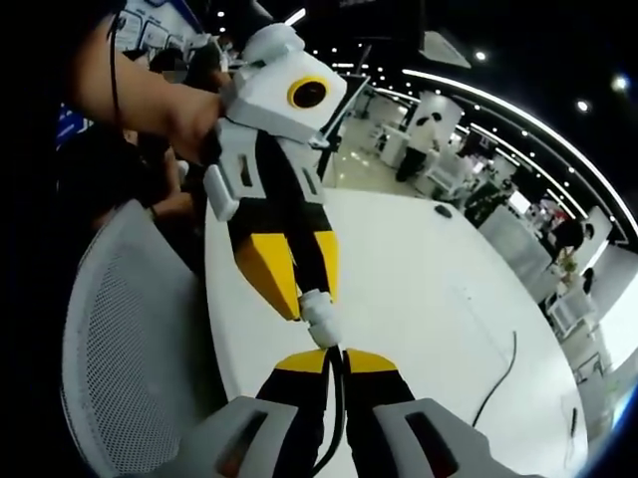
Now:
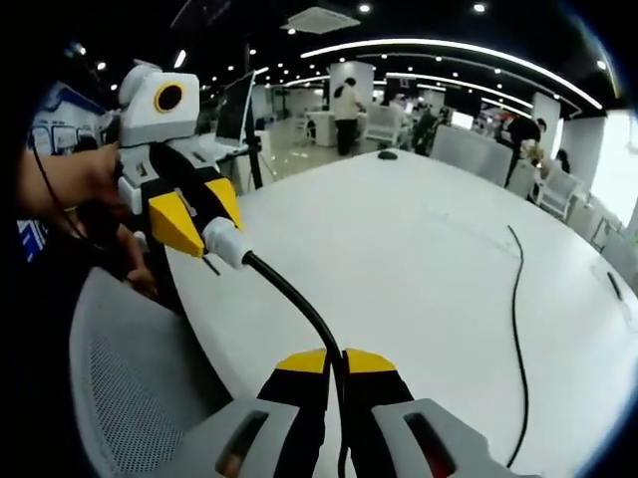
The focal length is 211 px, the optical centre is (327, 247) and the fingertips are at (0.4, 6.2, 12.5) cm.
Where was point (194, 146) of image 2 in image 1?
[306, 160]
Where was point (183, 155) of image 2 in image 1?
[294, 172]
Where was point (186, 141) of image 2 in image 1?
[299, 148]
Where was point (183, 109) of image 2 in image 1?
[316, 114]
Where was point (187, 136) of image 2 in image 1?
[302, 143]
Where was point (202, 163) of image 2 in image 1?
[313, 196]
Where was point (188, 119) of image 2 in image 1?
[314, 127]
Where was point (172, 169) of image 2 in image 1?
[280, 189]
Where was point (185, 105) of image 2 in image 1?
[320, 111]
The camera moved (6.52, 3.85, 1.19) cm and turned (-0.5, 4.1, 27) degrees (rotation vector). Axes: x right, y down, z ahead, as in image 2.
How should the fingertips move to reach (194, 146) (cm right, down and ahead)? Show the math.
Match in image 1: (306, 160)
Lens distortion: too large to triangulate
Depth by eye ≈ 15.2 cm
Right of the camera ≈ -12.4 cm
Down from the camera ≈ -9.4 cm
From the fingertips = (right, down, depth) - fingertips = (-12.4, -9.4, 15.2) - (0.4, 6.2, 12.5) = (-12.8, -15.6, 2.7) cm
Between the fingers? no
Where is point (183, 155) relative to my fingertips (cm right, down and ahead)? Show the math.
Match in image 1: (294, 172)
Lens distortion: too large to triangulate
Depth by eye ≈ 13.5 cm
Right of the camera ≈ -12.1 cm
Down from the camera ≈ -7.7 cm
From the fingertips = (right, down, depth) - fingertips = (-12.1, -7.7, 13.5) - (0.4, 6.2, 12.5) = (-12.5, -13.9, 1.0) cm
Between the fingers? no
